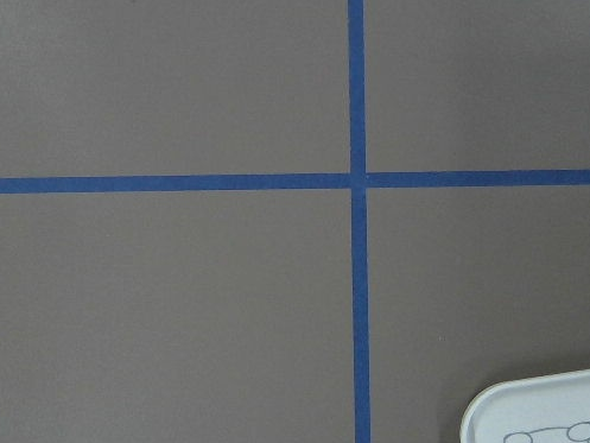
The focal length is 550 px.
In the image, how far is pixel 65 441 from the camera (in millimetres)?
351

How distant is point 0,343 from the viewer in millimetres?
353

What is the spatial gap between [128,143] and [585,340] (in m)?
0.321

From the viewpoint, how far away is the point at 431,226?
35.7cm

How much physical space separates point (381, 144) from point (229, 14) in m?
0.129

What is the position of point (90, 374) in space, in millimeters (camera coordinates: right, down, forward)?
(-132, 99, 353)

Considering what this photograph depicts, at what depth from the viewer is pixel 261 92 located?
358mm

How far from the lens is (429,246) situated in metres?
0.357

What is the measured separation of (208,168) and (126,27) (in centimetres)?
10.6

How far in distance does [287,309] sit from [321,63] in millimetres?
160

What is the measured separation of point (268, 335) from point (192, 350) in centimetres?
5.0

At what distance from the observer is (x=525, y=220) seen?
0.358 meters

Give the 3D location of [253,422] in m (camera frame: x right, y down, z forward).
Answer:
(-0.027, 0.129, 0.353)

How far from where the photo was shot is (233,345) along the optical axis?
35.4cm

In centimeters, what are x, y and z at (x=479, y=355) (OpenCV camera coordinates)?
(11.8, 8.6, 35.5)

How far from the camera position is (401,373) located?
35.4 cm

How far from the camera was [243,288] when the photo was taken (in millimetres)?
355

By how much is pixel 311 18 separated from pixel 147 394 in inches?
10.45
